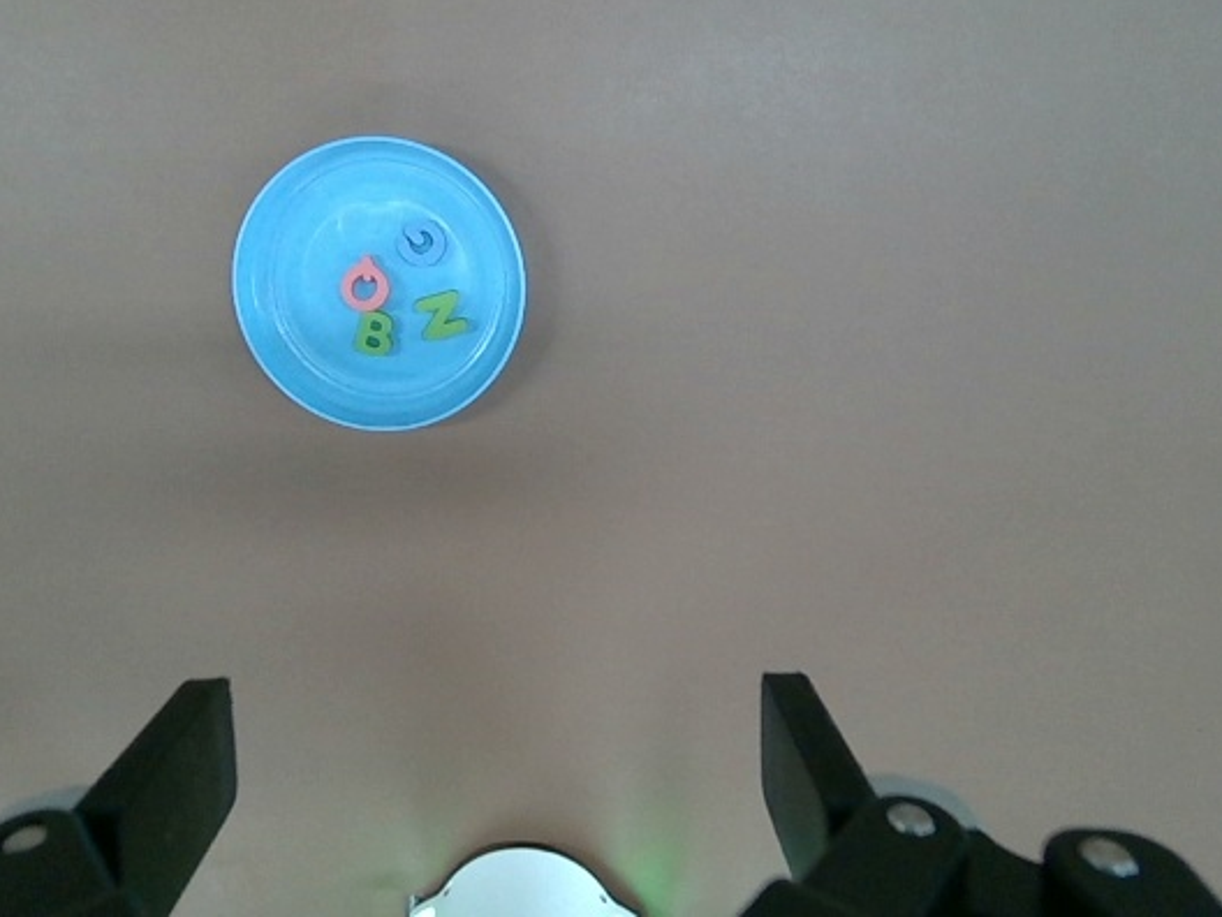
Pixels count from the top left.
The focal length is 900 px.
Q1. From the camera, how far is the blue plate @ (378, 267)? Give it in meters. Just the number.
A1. 0.615

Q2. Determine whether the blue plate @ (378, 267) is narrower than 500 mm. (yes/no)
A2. Yes

